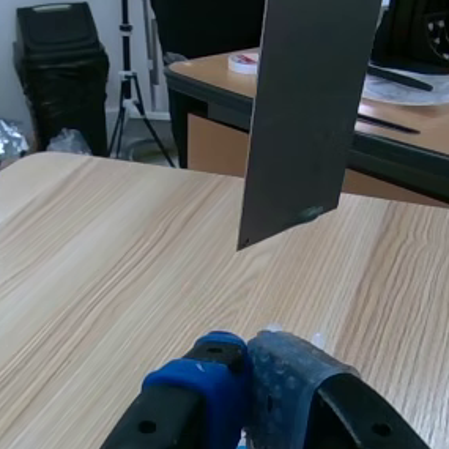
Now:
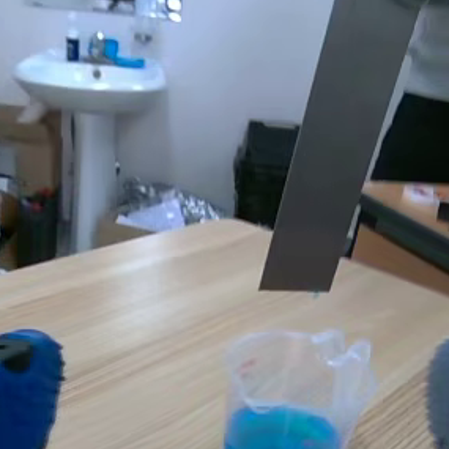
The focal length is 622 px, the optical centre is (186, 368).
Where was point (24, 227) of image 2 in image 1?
out of view
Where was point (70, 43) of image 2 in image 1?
out of view
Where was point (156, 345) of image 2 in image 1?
[11, 385]
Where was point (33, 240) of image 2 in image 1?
out of view
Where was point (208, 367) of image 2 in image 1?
[94, 398]
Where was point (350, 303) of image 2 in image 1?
[230, 234]
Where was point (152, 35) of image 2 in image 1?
out of view
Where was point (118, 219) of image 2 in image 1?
out of view
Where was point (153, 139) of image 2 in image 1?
out of view
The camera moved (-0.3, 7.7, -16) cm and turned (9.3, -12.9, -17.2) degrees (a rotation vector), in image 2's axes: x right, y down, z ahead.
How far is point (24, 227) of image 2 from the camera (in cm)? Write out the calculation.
Same point in image 1: out of view, so can't triangulate
Depth ≈ 243.6 cm
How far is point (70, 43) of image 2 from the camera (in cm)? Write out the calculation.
Same point in image 1: out of view, so can't triangulate
Depth ≈ 246.1 cm
